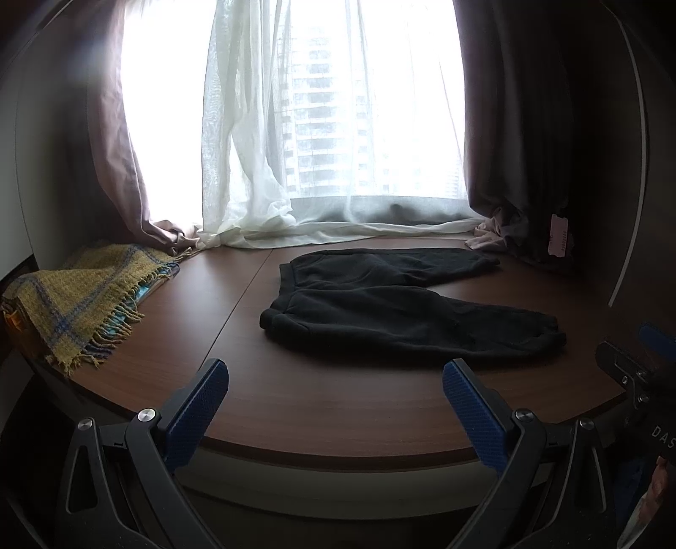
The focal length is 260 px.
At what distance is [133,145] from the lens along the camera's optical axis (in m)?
0.611

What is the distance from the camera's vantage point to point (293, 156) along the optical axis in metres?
0.720

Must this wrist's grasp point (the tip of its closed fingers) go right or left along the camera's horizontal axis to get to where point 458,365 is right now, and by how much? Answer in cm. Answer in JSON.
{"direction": "right", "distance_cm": 5.4}

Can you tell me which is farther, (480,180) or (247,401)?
(480,180)

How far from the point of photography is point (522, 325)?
395mm

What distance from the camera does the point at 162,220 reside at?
2.455 ft

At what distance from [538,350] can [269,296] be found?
0.535 metres

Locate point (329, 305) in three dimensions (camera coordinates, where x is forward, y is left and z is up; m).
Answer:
(0.473, 0.010, -0.038)

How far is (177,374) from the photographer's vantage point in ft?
1.112

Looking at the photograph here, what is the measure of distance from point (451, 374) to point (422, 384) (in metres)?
0.249

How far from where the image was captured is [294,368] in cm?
36.1

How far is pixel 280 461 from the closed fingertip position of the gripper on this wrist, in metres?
0.221

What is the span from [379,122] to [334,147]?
15.6 cm

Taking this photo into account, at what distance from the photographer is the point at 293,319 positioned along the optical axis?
0.430 m

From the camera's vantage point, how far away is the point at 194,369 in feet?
1.152

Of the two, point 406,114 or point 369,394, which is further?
point 406,114

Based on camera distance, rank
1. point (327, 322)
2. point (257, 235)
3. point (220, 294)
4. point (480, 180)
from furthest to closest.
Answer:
point (257, 235)
point (480, 180)
point (220, 294)
point (327, 322)

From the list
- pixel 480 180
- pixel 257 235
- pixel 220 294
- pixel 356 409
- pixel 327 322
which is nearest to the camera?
pixel 356 409

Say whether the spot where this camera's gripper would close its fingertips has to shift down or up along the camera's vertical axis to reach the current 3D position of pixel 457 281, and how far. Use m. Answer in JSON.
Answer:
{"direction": "up", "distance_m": 0.041}

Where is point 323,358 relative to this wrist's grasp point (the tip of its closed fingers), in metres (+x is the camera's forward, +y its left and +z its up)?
(0.246, 0.017, -0.076)

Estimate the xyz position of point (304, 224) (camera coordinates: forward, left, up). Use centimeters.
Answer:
(81.1, 9.7, 19.3)

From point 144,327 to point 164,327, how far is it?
0.202 feet

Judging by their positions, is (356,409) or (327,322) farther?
(327,322)

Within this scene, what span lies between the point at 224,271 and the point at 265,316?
28.1cm

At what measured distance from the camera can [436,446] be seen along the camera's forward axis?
24.0 cm

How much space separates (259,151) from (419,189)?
519mm

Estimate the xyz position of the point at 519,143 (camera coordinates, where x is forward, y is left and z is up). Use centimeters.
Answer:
(45.8, -47.0, 35.9)
